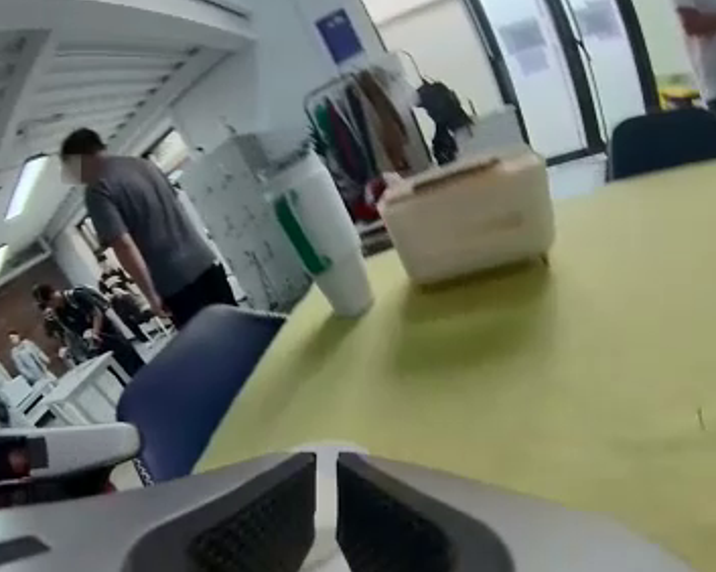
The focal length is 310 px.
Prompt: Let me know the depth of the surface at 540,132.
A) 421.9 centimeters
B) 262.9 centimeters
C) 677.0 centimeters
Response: B) 262.9 centimeters

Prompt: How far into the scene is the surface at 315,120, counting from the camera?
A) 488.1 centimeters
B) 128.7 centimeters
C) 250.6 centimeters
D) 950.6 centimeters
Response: C) 250.6 centimeters

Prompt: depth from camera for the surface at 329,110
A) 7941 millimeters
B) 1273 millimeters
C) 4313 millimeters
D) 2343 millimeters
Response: D) 2343 millimeters

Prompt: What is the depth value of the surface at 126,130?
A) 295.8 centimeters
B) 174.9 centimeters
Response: A) 295.8 centimeters

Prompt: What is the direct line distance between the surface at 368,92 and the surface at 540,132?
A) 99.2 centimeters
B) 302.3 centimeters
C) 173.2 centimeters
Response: C) 173.2 centimeters

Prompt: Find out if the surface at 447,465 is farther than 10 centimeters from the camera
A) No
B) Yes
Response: B) Yes

